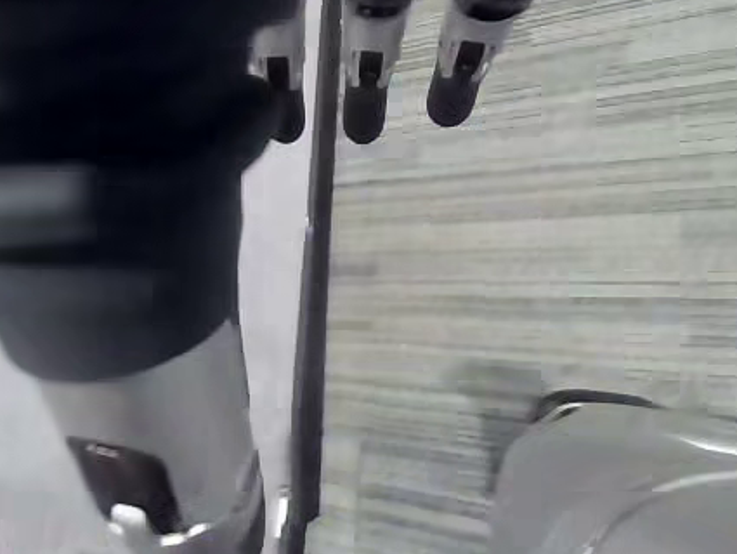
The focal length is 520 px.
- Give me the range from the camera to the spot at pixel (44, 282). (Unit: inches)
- 2.4 in
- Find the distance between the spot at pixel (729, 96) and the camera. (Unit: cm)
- 56.3 cm
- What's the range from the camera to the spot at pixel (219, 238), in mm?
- 68 mm
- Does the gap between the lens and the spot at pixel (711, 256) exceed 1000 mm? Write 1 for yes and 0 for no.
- 0
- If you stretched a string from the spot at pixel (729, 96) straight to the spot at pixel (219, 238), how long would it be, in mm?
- 650 mm
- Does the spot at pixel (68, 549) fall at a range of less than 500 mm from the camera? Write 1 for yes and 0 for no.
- 1
